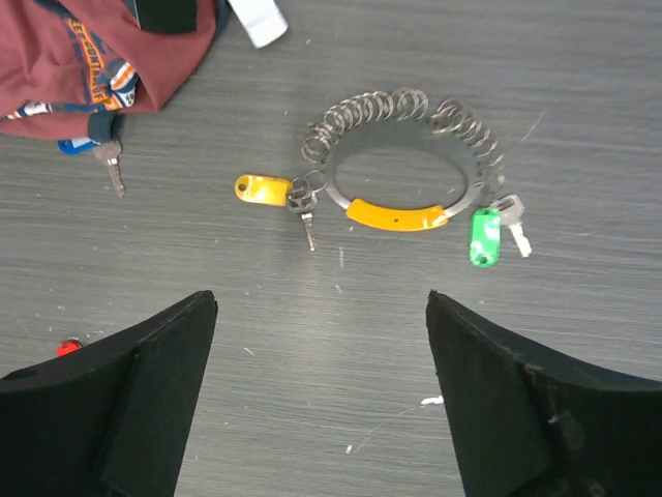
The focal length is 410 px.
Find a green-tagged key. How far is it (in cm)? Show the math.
Pixel: (486, 222)
Edges: (484, 209), (484, 266)
Size in the image = 266 - 209 = 57 px
Actual size ~ 4.6 cm
Depth = focal length * actual size / size in the image = 410 * 4.6 / 57 = 33.1 cm
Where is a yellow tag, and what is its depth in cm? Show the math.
Pixel: (253, 188)
Edges: (234, 187), (287, 192)
Size in the image = sqrt((287 - 234)**2 + (192 - 187)**2) = 53 px
Actual size ~ 4.3 cm
Depth = focal length * actual size / size in the image = 410 * 4.3 / 53 = 33.3 cm
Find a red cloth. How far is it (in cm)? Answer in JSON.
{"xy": [42, 69], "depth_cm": 29.2}
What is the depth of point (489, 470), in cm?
9.4
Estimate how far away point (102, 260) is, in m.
0.347
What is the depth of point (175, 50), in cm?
30.1
